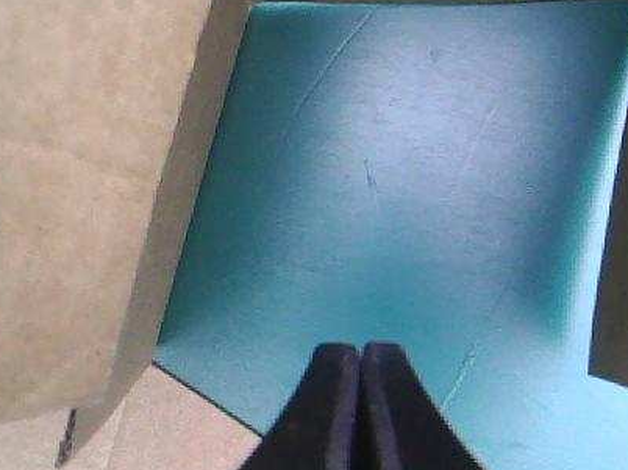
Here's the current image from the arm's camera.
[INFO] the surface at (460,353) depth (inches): 8
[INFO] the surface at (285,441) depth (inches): 4
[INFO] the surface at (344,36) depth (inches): 8
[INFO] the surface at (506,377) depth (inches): 8
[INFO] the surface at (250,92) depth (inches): 8
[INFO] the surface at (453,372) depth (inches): 8
